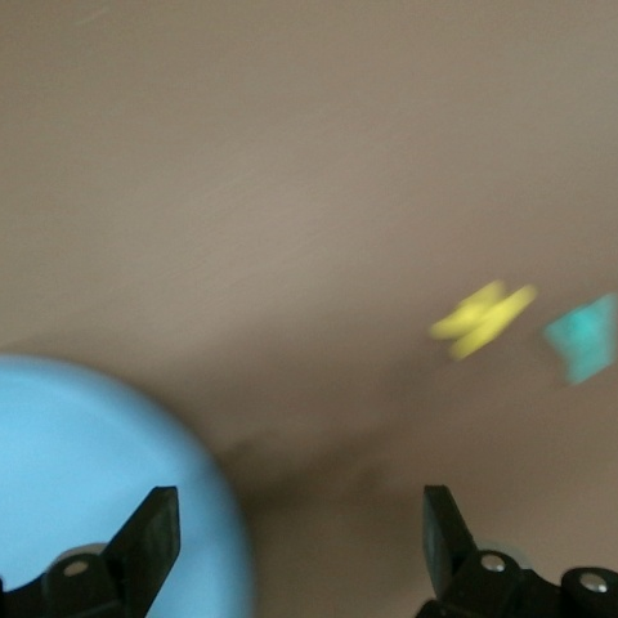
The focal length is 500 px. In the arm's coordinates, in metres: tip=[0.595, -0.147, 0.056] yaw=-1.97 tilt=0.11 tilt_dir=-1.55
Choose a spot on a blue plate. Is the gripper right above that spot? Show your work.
Blue plate: at (34, 462)
Spot straight below the gripper: (296, 444)
Offset right in the image ≈ -0.112 m
Offset up in the image ≈ 0.001 m
Image right, in the arm's axes = (cos(yaw), sin(yaw)) = (cos(-1.97), sin(-1.97)) = (-0.389, -0.921)
Image up, in the arm's axes = (-sin(yaw), cos(yaw)) = (0.921, -0.389)
Move = offset right × image right + offset up × image up = -0.112 × (-0.389, -0.921) + 0.001 × (0.921, -0.389) = (0.044, 0.103) m
New position = tip + move = (0.595, -0.147) + (0.044, 0.103) = (0.639, -0.044) m
Length of the move = √(0.044² + 0.103²) = 0.112 m
Lined up (within 0.02 m)? 0.112 ≥ 0.02, so no
